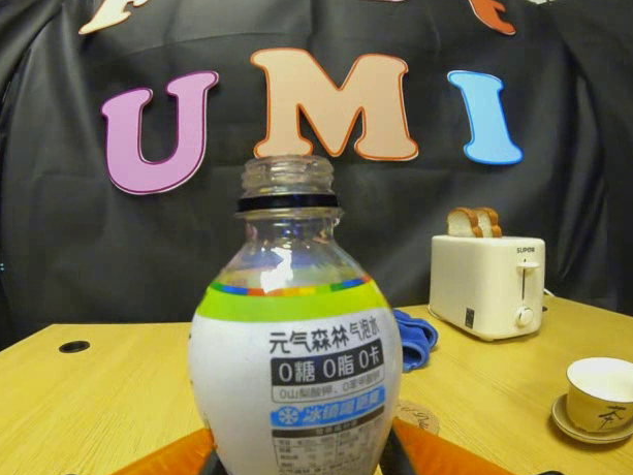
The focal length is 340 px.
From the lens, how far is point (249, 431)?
77mm

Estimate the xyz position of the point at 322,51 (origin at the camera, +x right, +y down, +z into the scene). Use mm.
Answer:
(16, -528, 701)

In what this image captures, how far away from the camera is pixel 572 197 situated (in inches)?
29.95

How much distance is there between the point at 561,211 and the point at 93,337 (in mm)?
1204

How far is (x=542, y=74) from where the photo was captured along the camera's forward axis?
0.761 meters

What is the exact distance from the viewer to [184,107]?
68.5 centimetres

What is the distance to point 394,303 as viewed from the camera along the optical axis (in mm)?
755

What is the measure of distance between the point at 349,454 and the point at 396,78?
0.855m

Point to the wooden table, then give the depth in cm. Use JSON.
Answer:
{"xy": [61, 406], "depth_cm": 24.3}

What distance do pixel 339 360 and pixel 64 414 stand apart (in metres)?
0.356

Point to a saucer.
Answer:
(596, 438)

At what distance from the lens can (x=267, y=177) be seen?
0.329 ft

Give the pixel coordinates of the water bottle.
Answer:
(294, 365)

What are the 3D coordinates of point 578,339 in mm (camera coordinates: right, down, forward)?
(440, 172, 399)

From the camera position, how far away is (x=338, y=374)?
0.080 m

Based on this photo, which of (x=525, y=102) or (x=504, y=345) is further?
(x=525, y=102)

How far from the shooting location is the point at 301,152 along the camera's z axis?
70.2 centimetres

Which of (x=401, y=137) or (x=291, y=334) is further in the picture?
(x=401, y=137)

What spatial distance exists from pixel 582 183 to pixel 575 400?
910 mm

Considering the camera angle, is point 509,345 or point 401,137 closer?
point 509,345
